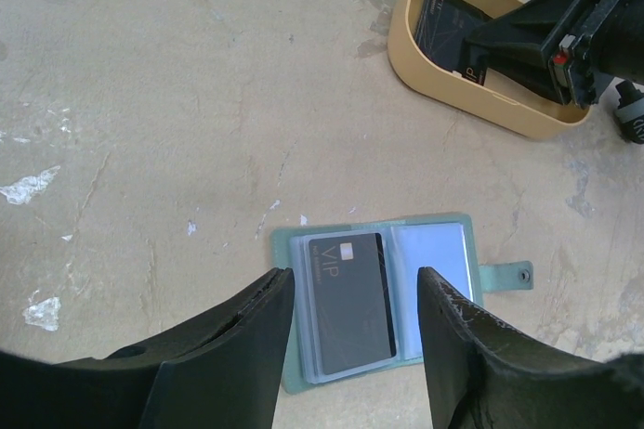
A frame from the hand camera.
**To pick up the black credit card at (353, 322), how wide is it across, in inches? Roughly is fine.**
2 inches

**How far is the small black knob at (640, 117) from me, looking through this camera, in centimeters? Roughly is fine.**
40 centimeters

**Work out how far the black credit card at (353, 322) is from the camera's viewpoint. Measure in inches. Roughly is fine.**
10 inches

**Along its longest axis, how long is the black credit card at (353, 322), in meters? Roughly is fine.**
0.08 meters

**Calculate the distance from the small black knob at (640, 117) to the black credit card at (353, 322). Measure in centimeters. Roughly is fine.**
36 centimeters

